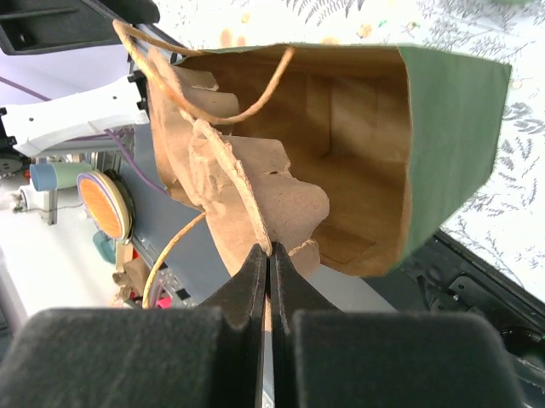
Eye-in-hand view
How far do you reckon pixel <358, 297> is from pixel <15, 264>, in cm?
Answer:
About 274.7 centimetres.
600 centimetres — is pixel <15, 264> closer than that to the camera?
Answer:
Yes.
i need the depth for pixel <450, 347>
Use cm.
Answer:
About 3.2 centimetres.
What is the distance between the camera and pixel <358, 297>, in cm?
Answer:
About 49.9 centimetres.
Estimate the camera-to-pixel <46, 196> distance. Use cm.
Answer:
About 128.0 centimetres.
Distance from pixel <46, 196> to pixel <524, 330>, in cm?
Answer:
About 148.3 centimetres.
